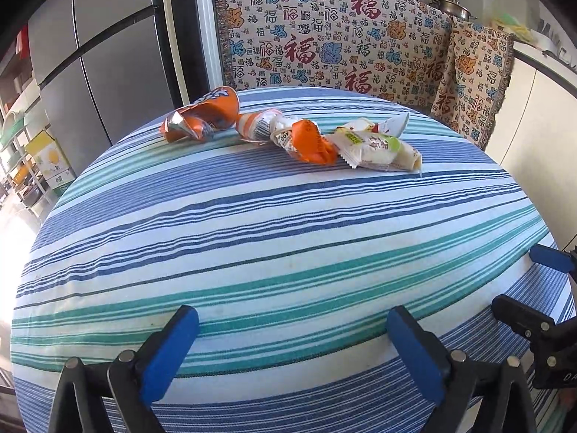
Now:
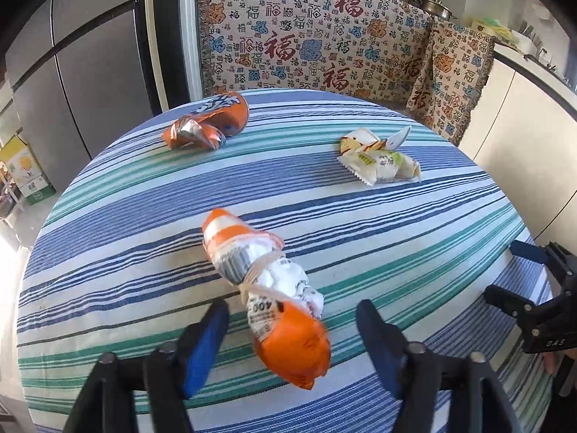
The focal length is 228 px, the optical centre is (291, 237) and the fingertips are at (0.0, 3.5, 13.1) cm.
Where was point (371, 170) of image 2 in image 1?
[357, 149]
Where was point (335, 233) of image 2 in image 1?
[303, 221]
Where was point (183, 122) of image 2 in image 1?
[173, 115]
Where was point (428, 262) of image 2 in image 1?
[420, 260]
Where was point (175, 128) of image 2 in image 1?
[167, 121]
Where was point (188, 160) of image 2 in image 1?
[180, 152]
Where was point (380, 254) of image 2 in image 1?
[355, 246]
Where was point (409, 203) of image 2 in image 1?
[404, 194]
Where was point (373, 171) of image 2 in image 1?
[358, 150]
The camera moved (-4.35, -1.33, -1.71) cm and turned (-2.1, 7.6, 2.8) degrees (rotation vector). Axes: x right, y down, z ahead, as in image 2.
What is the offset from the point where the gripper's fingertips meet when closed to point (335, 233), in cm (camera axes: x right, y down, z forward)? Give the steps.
Same point in image 1: (303, 221)
Lens distortion: small
Without the rotation = (303, 221) rotated by (2.1, -7.6, -2.8) degrees = (272, 213)
Disparity in x = 272 − 335 = -63 px
Pixels from centre = 272 − 291 = -19 px
Depth = (focal length × move right − pixels from centre × move ahead) / disparity = (228 × (-4.35) − (-19) × (-1.71)) / (-63) = (-991.8 − 32.49) / (-63) = -1024.29 / (-63) = 16.3 cm
Right of the camera = (x − centre x) × depth / focal length = (335 − 291) × 16.3 / 228 = 3.1 cm
Down from the camera = (y − centre y) × depth / focal length = (233 − 237) × 16.3 / 228 = -0.3 cm
From the fingertips = (right, down, depth) − fingertips = (3.1, -0.3, 16.3) − (0.0, 3.5, 13.1) = (3.1, -3.8, 3.2) cm
If I closed now, would that point be between the fingertips? no
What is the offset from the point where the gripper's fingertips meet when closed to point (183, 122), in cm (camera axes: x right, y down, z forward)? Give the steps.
Same point in image 1: (173, 115)
Lens distortion: too large to triangulate
Estimated depth ≈ 16.6 cm
Right of the camera ≈ -9.5 cm
Down from the camera ≈ -10.2 cm
From the fingertips = (right, down, depth) − fingertips = (-9.5, -10.2, 16.6) − (0.0, 3.5, 13.1) = (-9.5, -13.7, 3.5) cm
If I closed now, would that point be between the fingertips? no
